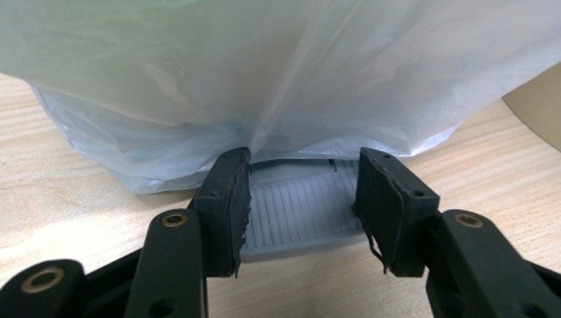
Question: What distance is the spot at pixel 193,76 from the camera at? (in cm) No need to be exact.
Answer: I'd estimate 8 centimeters.

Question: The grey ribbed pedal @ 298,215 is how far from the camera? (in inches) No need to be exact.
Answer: Around 4 inches.

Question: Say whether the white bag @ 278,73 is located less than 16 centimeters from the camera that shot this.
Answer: Yes

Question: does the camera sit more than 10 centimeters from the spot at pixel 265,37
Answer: No

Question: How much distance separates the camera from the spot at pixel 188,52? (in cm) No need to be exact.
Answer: It's about 7 centimeters away.

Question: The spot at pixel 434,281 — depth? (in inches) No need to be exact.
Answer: Its depth is about 3 inches.

